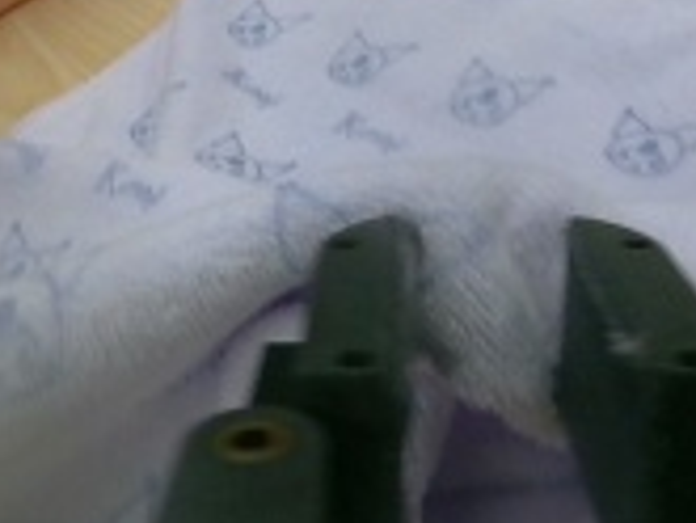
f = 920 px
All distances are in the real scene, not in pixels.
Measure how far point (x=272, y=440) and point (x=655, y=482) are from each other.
3.1 centimetres.
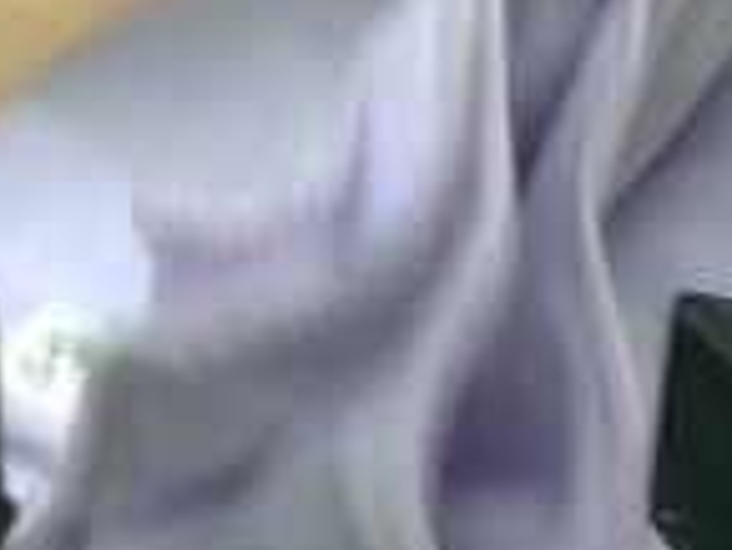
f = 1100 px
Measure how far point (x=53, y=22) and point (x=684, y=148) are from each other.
19.4 centimetres.
